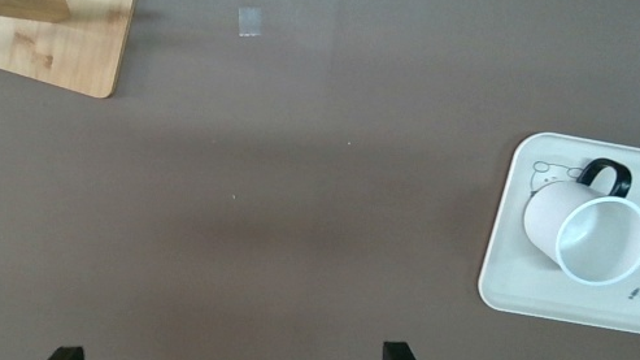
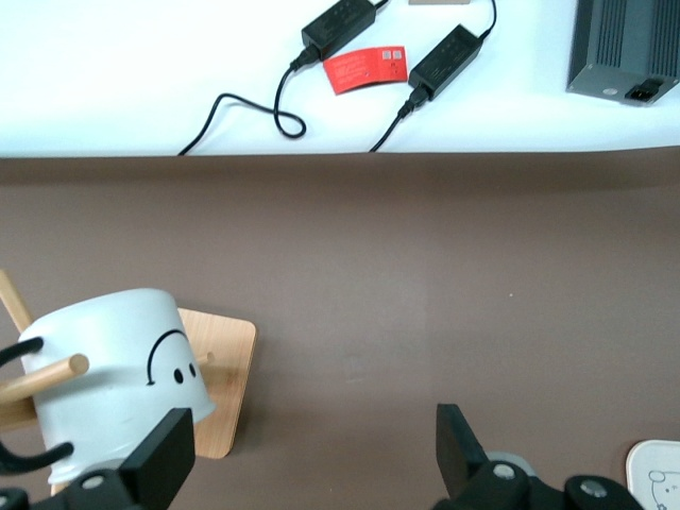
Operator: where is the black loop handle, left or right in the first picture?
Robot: right
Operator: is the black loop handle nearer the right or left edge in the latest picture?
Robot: left
